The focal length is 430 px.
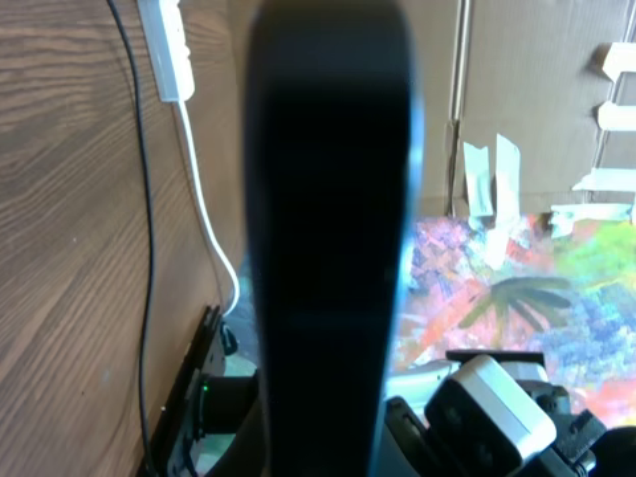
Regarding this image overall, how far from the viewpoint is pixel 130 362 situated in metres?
0.39

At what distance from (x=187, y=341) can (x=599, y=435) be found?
0.45 meters

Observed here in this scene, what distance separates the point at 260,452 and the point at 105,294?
328mm

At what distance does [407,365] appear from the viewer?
1.22 metres

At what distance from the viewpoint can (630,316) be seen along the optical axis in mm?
1103

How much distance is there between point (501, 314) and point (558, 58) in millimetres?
622

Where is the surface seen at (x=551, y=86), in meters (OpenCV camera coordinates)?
(0.468, -0.303, 0.851)

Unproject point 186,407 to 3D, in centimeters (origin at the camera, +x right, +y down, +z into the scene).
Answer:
(-13.9, 17.8, 45.3)

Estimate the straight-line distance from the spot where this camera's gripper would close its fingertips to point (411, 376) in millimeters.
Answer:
461

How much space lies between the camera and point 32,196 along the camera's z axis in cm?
27.7

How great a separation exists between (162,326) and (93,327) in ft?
0.41

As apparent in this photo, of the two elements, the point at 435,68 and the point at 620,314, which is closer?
the point at 435,68

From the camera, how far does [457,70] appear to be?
843mm

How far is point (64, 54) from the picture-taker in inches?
12.30

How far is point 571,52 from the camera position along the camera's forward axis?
0.82 m

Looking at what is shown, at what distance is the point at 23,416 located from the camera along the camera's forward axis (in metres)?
0.26

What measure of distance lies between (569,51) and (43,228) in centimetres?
92.5

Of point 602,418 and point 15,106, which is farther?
point 602,418

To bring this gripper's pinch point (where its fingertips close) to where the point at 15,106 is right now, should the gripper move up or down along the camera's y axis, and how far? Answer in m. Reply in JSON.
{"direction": "up", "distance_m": 0.115}

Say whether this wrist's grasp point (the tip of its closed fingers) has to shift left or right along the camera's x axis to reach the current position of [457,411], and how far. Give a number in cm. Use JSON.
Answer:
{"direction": "right", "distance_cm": 6.1}

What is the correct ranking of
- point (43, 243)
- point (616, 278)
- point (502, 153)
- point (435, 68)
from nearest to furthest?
point (43, 243), point (435, 68), point (502, 153), point (616, 278)

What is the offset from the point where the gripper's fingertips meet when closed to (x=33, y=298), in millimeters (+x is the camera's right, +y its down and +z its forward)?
(-181, 4, 178)

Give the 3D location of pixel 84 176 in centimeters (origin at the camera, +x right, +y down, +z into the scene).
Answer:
(-18.0, -4.8, 33.2)

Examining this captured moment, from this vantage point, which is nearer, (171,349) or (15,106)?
(15,106)

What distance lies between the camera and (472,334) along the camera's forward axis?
115.6cm

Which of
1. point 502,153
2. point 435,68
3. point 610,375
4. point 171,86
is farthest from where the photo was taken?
point 610,375

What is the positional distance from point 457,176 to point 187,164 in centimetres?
61.8
